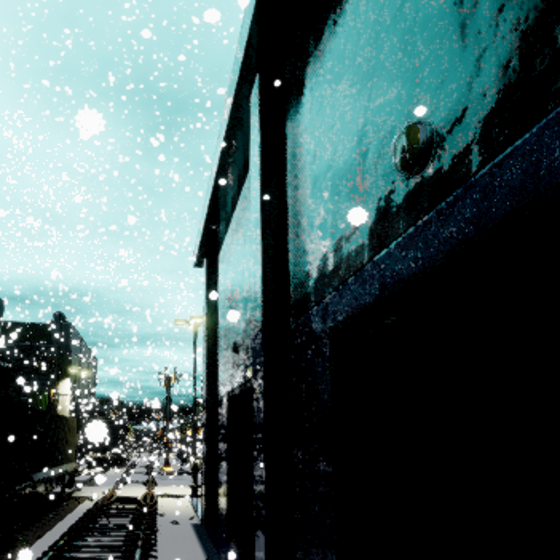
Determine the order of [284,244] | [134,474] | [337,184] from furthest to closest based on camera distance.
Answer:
1. [134,474]
2. [284,244]
3. [337,184]

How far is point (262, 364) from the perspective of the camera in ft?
28.6

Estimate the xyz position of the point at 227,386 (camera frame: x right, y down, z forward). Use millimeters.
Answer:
(-1729, 3484, 16149)

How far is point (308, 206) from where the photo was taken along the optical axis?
8393mm

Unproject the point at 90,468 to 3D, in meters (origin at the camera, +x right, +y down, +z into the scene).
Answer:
(-18.94, 18.77, 46.89)

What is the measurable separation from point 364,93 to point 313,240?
2239 millimetres

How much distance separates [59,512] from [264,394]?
15.7 meters

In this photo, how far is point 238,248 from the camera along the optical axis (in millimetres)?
15120

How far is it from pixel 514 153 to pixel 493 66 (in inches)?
29.4

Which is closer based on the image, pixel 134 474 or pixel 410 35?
pixel 410 35

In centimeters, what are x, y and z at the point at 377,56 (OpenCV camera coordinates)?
(100, -237, 619)

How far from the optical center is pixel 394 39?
19.0 feet

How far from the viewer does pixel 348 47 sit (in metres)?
7.11

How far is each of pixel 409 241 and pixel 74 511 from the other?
2071 cm

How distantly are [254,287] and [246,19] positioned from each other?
470 cm

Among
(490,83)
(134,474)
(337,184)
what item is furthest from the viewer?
(134,474)

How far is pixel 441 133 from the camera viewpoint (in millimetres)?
4736

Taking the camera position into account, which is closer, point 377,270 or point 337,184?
point 377,270

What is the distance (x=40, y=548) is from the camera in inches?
501

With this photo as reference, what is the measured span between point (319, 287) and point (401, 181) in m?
2.53

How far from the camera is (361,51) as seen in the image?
667cm

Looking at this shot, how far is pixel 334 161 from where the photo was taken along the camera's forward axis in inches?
289
